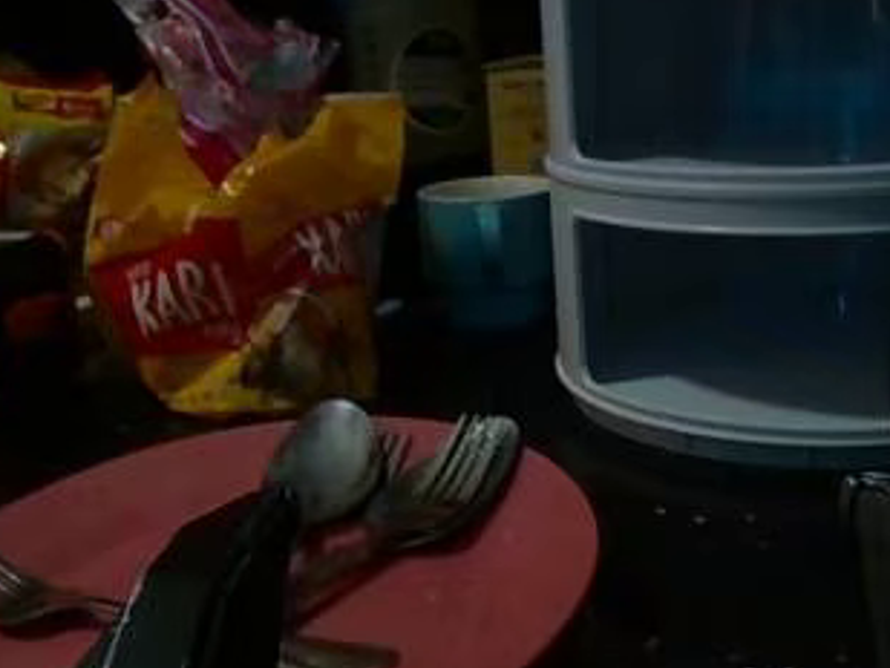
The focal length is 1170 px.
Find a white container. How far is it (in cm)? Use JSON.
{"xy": [663, 367], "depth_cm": 52.6}
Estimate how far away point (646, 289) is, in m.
0.528
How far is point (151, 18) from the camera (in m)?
0.565
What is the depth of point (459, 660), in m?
0.291
